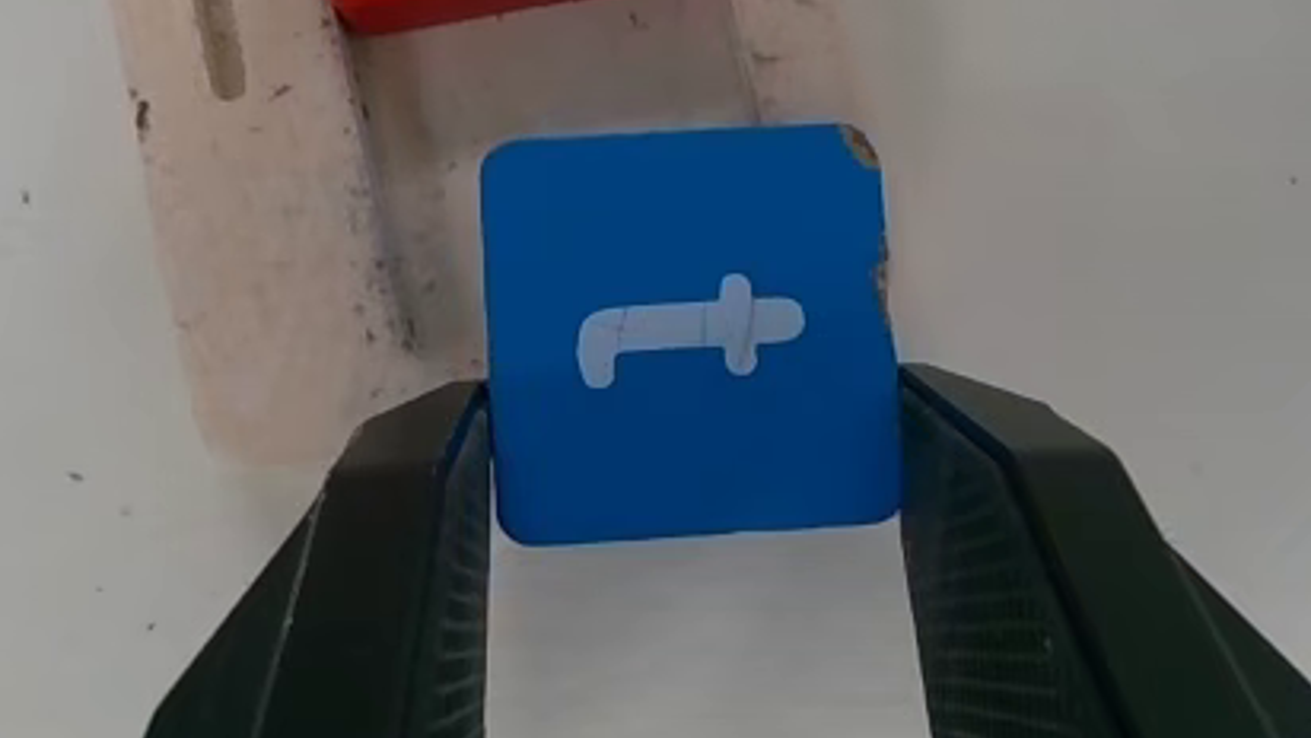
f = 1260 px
Prompt: Estimate the blue block's real width, not how big it looks in the image. Measure in cm. Just the number.
Response: 3.0

